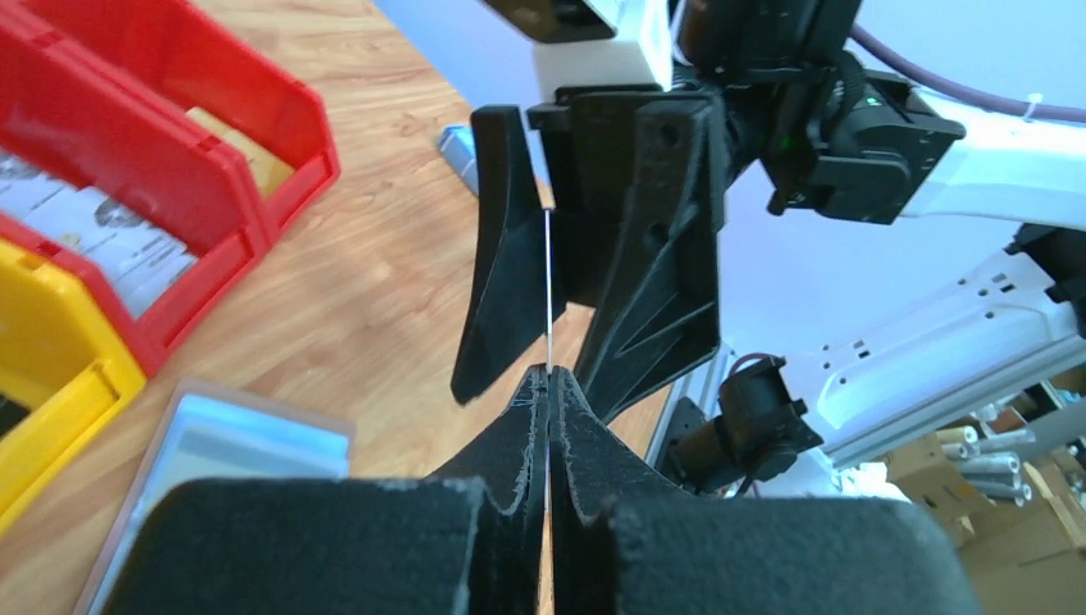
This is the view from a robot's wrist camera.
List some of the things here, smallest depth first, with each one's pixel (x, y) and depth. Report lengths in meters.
1. yellow plastic bin: [62, 360]; 0.252 m
2. red plastic bin: [59, 114]; 0.311 m
3. red plastic bin: [169, 57]; 0.400 m
4. cardboard box: [1031, 557]; 2.275 m
5. cardboard box: [921, 468]; 2.312 m

